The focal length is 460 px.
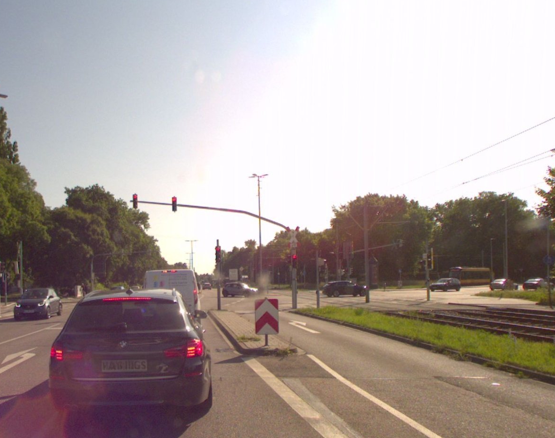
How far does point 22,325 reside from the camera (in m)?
16.9

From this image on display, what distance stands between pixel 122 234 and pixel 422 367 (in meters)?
59.5

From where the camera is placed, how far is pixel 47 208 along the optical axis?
55.7m

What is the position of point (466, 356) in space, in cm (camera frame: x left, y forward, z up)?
(-360, 1006, -278)

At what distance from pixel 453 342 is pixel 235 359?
5.37 metres

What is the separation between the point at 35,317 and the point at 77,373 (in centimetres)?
2031

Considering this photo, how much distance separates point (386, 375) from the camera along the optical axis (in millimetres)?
7851

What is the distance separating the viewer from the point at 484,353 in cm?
983

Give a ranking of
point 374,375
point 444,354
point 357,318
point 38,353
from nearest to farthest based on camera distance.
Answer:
point 374,375
point 38,353
point 444,354
point 357,318

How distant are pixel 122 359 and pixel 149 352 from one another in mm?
295

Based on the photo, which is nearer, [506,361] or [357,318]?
[506,361]

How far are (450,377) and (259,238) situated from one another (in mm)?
48696

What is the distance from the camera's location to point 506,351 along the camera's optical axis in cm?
995

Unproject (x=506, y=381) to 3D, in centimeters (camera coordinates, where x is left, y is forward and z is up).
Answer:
(-337, 785, -252)

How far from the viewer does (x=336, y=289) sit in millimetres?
48737

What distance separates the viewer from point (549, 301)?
32373 millimetres

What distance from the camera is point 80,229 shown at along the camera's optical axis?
181ft

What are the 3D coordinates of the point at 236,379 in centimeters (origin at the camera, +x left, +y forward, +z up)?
(67, 687, -244)

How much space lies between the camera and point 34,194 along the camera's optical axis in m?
54.9

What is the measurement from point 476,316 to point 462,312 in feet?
9.25

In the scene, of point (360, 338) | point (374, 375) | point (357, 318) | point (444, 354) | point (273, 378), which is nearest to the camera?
point (273, 378)

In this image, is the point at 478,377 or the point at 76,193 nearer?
the point at 478,377
